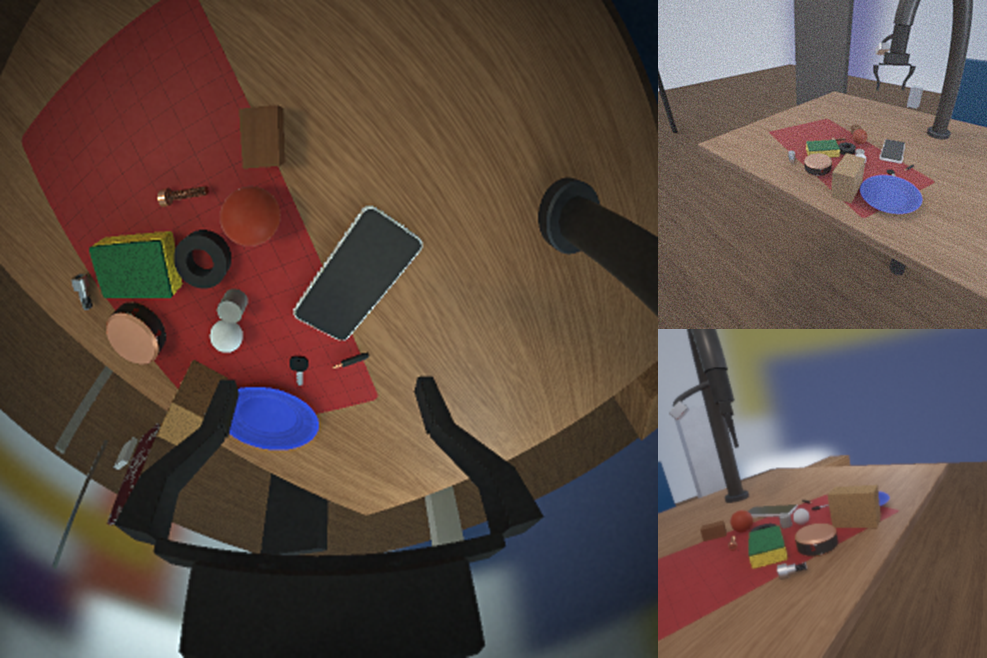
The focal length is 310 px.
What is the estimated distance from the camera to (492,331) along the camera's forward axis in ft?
1.228

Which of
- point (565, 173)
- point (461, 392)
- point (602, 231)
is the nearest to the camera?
point (602, 231)

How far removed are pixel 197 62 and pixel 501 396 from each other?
0.602 metres

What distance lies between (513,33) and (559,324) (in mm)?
379

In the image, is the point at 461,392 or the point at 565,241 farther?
the point at 461,392

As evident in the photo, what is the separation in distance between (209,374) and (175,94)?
1.152 ft

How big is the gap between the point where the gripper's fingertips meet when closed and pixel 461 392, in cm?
37.6

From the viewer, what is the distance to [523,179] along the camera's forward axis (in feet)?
0.845

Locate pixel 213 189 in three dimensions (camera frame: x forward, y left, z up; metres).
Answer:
(0.276, 0.116, 0.141)

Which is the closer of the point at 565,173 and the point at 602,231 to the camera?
the point at 602,231

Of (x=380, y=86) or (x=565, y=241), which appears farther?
(x=565, y=241)

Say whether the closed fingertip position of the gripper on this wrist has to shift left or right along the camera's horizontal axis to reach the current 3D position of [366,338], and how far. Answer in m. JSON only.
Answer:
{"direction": "right", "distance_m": 0.047}

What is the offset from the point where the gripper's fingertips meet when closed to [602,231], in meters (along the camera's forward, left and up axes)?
(0.057, -0.250, 0.114)

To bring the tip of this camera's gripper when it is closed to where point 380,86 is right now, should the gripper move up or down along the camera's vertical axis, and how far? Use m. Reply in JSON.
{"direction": "up", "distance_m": 0.244}

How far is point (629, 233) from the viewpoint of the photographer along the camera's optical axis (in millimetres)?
165

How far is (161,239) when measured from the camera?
0.281 m

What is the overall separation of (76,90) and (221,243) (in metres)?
0.272

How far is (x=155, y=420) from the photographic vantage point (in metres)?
2.000

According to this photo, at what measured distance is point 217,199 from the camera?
283 mm

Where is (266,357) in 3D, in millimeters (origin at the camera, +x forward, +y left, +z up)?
(405, 83, -37)

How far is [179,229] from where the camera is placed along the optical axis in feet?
0.984

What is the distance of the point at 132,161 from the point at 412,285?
0.340m

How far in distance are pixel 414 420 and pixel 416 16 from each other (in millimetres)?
537

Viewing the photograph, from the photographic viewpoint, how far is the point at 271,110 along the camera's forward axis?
20.8cm

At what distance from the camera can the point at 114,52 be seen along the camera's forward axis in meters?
0.173

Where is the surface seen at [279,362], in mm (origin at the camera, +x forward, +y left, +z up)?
(409, 65, -45)

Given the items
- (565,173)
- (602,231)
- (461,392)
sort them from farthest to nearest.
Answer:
1. (461,392)
2. (565,173)
3. (602,231)
